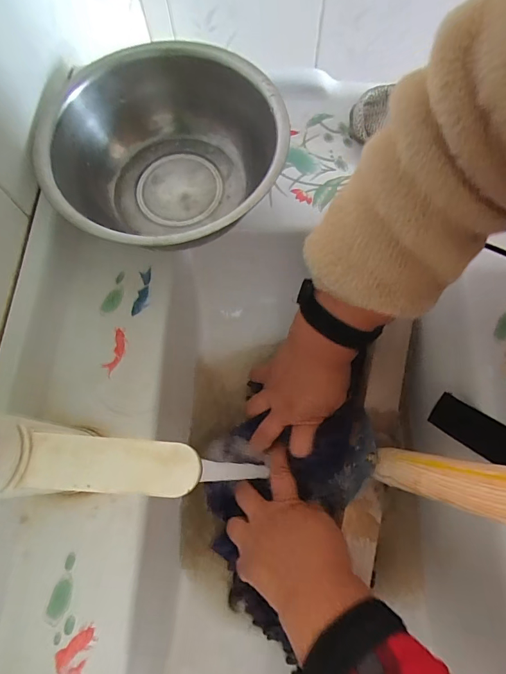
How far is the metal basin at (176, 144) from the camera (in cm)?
36.2
